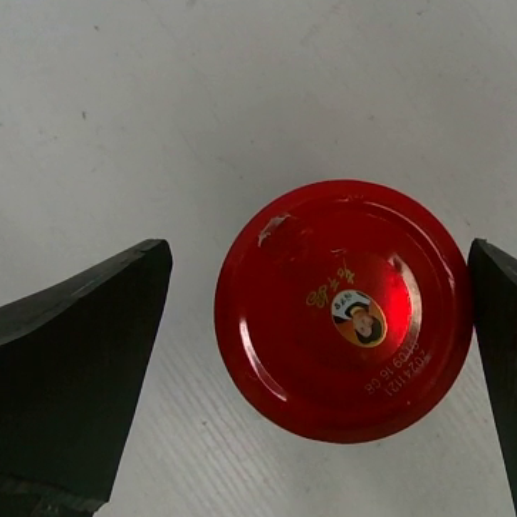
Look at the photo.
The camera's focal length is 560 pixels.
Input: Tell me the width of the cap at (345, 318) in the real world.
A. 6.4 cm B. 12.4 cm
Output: A
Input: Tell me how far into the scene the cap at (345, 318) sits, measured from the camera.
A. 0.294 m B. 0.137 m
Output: B
